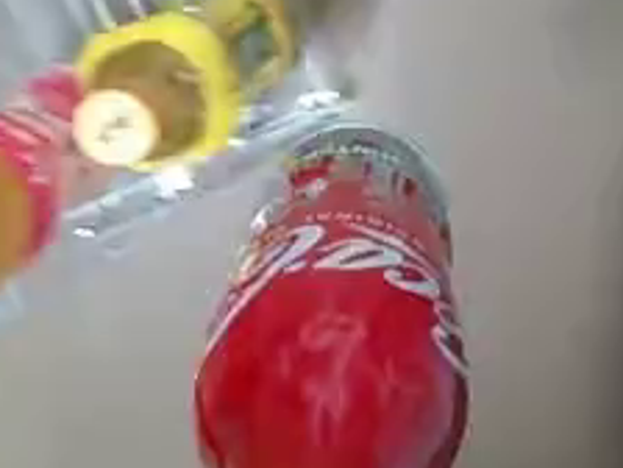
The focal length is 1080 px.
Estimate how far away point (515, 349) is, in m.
0.644
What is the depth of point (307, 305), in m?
0.192
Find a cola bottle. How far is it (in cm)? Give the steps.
Location: (321, 388)
Edges: (203, 457), (454, 459)
Span in pixels = sqrt((454 - 203)^2 + (459 - 457)^2) = 251 px
Physical span: about 4.2 cm
Distance = focal length * physical span / span in pixels = 1080 * 4.2 / 251 = 18.1 cm
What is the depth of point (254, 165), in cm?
62.4
